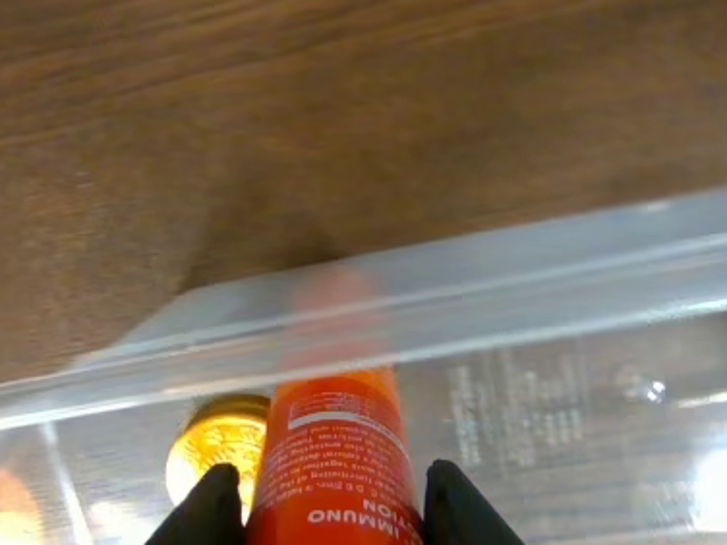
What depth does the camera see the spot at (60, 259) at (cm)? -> The depth is 19.9 cm.
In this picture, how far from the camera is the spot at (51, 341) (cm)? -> Somewhere near 20.6 cm.
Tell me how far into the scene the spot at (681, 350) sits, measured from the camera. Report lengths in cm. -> About 19.6 cm.
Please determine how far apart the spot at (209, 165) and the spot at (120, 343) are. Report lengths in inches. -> It comes to 2.6 in.
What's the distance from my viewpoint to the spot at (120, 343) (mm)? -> The depth is 205 mm.
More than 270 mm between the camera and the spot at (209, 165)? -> Nope
